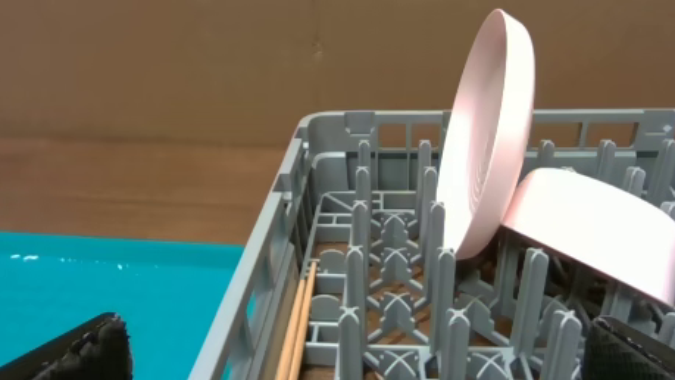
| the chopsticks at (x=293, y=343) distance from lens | 30.7 cm. |
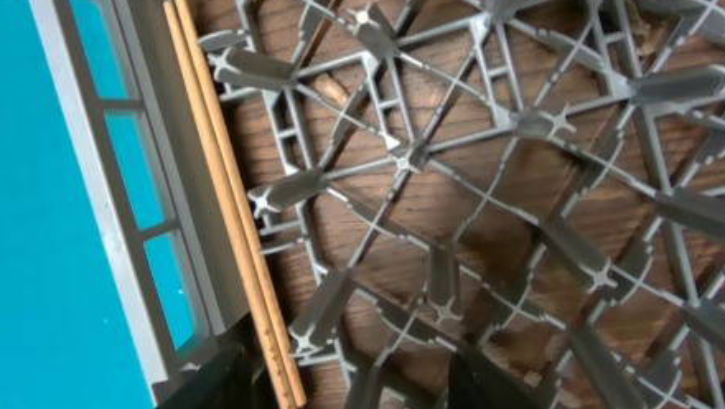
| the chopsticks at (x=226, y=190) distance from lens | 25.9 cm. |
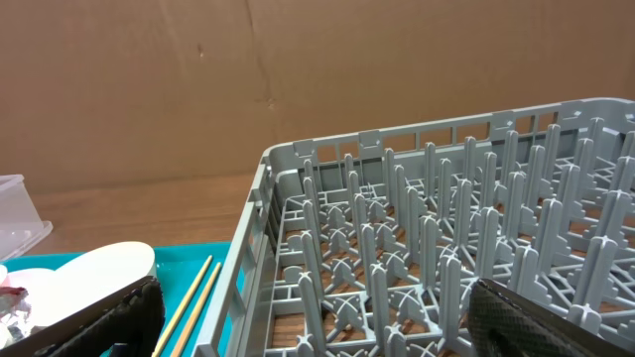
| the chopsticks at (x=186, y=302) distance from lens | 34.4 cm. |
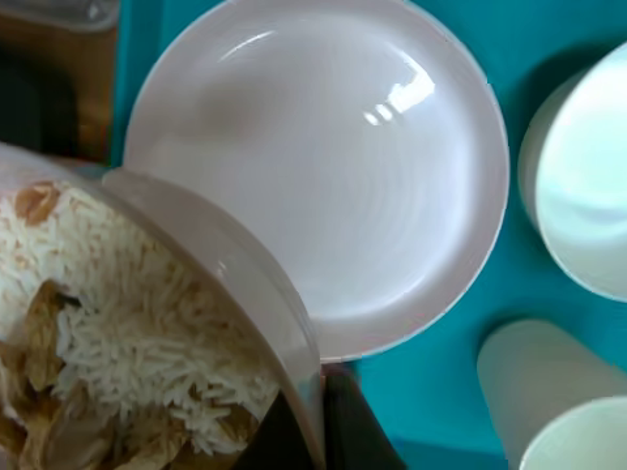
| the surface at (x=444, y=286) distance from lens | 22.7 cm. |
